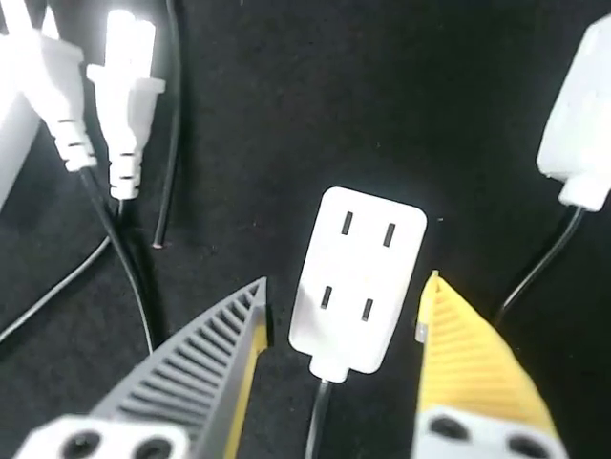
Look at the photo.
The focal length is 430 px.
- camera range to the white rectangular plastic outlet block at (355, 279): 11.9 cm.
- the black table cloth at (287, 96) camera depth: 14.0 cm.
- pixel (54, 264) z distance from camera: 14.3 cm.
